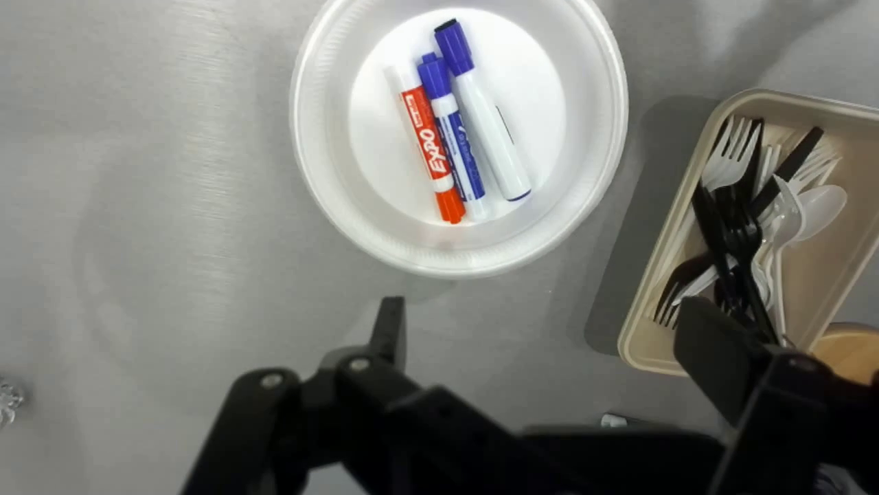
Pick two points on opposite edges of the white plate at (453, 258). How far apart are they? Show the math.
True span: about 22.4 cm
Edges: (292, 139), (625, 139)
Span in pixels = 625 - 292 = 333 px
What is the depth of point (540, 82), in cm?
34.5
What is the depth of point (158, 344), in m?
0.445
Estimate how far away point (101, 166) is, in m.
0.374
